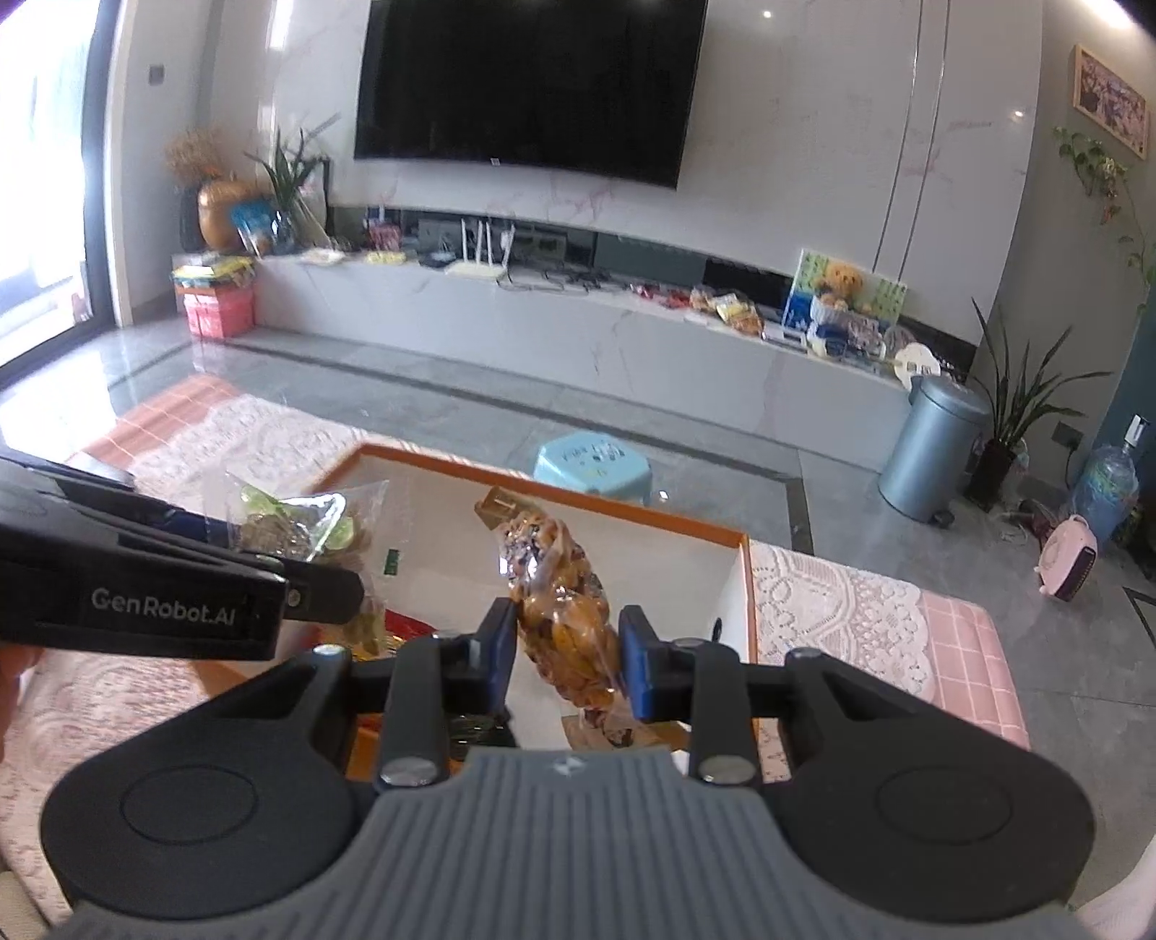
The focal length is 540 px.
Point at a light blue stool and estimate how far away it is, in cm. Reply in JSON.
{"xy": [584, 461], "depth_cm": 114.1}
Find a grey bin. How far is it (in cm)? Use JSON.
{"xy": [949, 416], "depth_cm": 124.9}
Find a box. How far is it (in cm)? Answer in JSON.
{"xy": [688, 569], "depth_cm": 38.9}
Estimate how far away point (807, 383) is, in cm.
154.9
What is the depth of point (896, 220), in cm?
140.1
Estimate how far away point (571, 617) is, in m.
0.133
